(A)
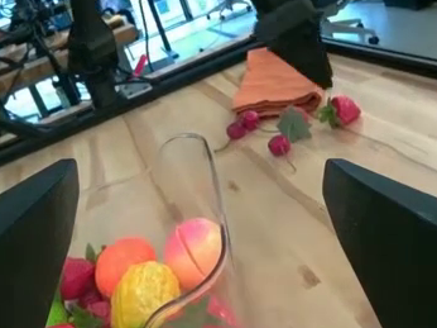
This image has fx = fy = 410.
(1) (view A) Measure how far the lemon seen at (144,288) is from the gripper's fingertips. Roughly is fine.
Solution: 194mm.
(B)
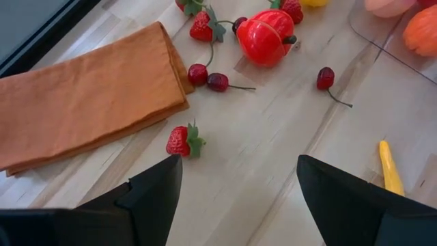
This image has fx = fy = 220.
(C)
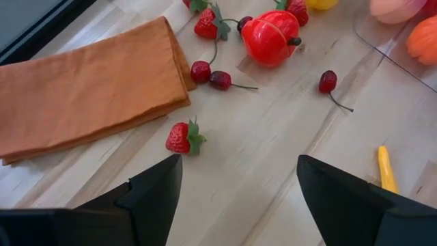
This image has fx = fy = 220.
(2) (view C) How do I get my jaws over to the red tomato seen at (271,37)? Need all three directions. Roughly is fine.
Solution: Roughly 40mm to the right, 62mm up and 141mm forward.
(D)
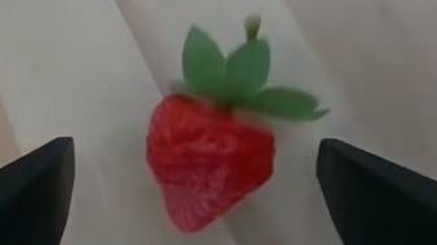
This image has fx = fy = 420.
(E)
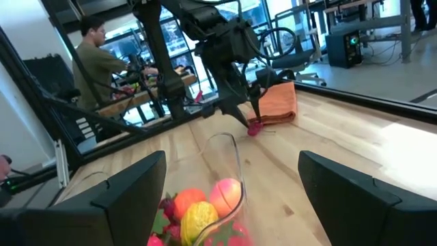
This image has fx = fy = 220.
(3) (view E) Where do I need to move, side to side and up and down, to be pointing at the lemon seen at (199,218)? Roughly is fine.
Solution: 32mm to the left and 148mm down, then it's aligned.
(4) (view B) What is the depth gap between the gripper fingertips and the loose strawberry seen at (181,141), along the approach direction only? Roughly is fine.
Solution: Approximately 101mm.
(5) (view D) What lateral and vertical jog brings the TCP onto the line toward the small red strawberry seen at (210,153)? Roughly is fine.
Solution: 2mm to the right and 7mm up, then it's aligned.
